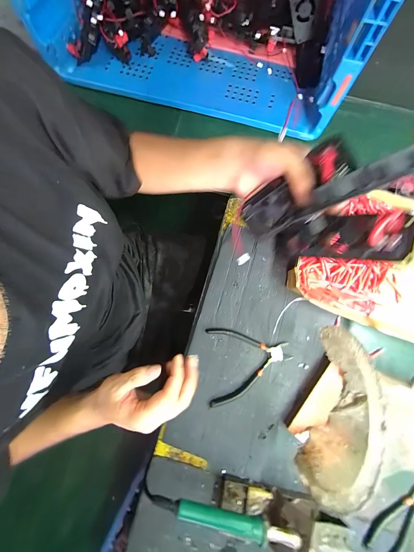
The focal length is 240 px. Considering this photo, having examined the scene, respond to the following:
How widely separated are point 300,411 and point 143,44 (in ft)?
2.602

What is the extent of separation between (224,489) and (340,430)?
0.692 feet

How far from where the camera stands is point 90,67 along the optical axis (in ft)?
1.618

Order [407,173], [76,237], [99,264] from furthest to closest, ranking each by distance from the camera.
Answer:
1. [99,264]
2. [76,237]
3. [407,173]

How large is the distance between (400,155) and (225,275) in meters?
0.313

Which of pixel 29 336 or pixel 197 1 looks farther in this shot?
pixel 197 1

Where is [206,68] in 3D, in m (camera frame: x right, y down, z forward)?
(-0.003, -0.458, 0.507)

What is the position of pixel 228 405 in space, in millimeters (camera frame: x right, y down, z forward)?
(36, 221, 431)

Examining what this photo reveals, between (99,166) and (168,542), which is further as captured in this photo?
(168,542)

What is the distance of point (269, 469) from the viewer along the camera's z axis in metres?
0.421

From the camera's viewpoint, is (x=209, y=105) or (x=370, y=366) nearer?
(x=370, y=366)

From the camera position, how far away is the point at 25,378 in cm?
24.8

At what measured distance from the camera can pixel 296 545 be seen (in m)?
0.358

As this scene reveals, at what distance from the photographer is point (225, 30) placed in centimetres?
48.9

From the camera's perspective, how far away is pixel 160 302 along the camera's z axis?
561mm

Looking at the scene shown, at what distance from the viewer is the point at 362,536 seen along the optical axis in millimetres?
409

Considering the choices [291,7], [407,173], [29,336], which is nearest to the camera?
[407,173]

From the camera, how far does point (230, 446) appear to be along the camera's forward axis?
0.428m

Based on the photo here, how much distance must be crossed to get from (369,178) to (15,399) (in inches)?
15.32

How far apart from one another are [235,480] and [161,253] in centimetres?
44.7

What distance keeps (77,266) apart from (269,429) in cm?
40.0

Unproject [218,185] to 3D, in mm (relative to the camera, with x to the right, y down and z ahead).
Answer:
(15, -128, 332)

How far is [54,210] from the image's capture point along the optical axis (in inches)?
9.26
